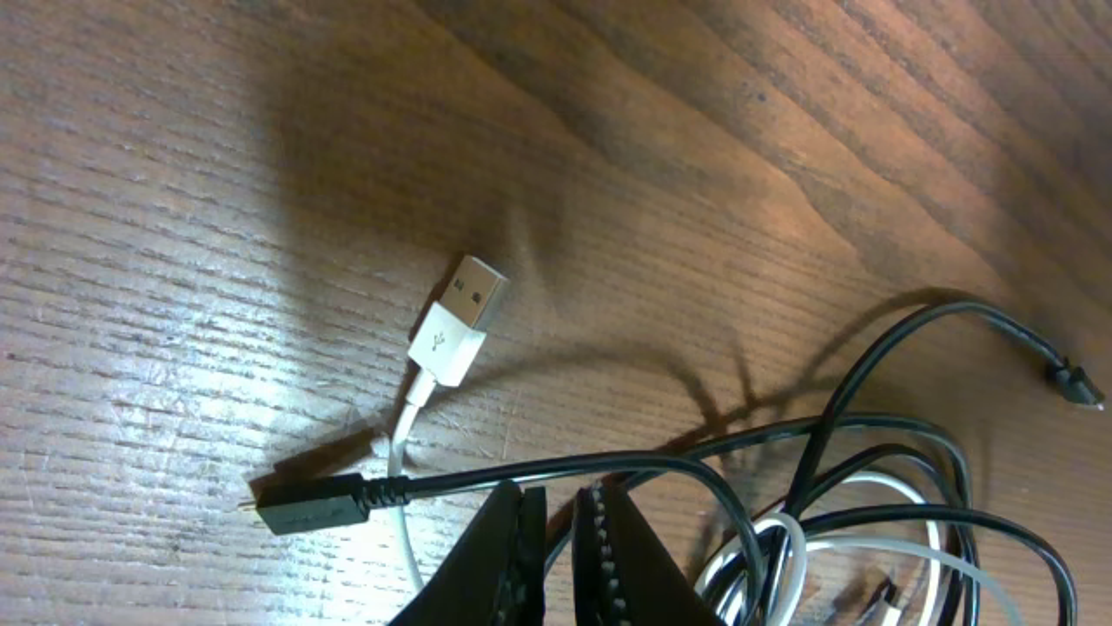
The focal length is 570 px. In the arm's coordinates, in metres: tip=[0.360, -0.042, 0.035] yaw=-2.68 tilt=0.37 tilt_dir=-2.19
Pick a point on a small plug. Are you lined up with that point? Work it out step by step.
Small plug: pixel (1067, 376)
Spot straight below the gripper: (494, 402)
Gap right in the image ≈ 0.206 m
Gap up in the image ≈ -0.015 m (as if seen from straight overhead; perspective puts the point's pixel above the landing spot)
Image right, in the arm's axes = (cos(yaw), sin(yaw)) = (cos(-2.68), sin(-2.68)) = (-0.895, -0.445)
Image up, in the arm's axes = (-sin(yaw), cos(yaw)) = (0.445, -0.895)
Move = gap right * image right + gap up * image up = 0.206 * (-0.895, -0.445) + (-0.015) * (0.445, -0.895) = (-0.191, -0.078) m
Goal = tip + move = (0.360, -0.042) + (-0.191, -0.078) = (0.169, -0.120) m
Length of the move = sqrt((-0.191)^2 + (-0.078)^2) = 0.206 m
Lined up (within 0.02 m)? 0.206 >= 0.02, so no
